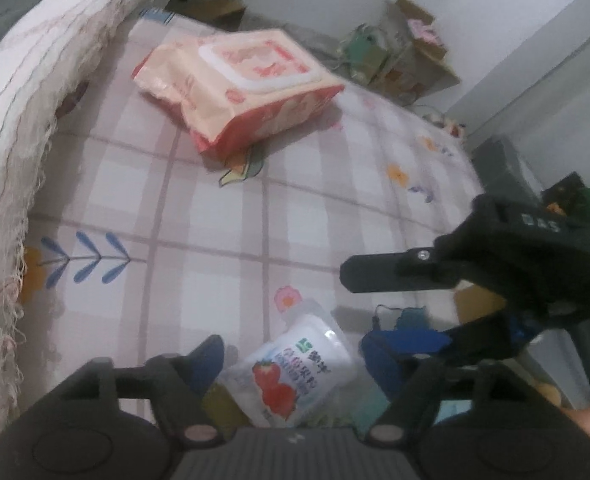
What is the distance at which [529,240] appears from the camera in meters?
0.098

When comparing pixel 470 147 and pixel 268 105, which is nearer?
pixel 268 105

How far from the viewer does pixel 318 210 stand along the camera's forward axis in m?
0.269

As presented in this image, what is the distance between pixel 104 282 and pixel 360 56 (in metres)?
1.591

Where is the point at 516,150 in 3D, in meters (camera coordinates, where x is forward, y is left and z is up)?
(1.069, -0.944, 0.408)

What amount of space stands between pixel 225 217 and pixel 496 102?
1.674 meters

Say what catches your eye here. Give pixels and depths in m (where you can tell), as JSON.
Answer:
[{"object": "checked floral tablecloth", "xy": [206, 215], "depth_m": 0.218}, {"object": "soft white strawberry-printed pouch", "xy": [291, 380]}]

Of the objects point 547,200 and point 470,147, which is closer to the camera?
point 547,200

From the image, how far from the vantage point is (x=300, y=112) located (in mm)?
274

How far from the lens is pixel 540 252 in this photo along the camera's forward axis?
0.332ft

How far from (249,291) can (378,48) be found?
1545mm

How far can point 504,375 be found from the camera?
7.5 centimetres

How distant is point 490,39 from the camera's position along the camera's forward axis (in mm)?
1080

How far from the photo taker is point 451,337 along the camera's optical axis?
188 mm

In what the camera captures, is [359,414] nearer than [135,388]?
No

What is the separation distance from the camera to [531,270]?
10.9cm

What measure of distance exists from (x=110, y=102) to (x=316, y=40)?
1.562 meters

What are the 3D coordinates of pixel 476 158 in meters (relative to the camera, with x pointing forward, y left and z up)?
(1.119, -0.747, 0.353)
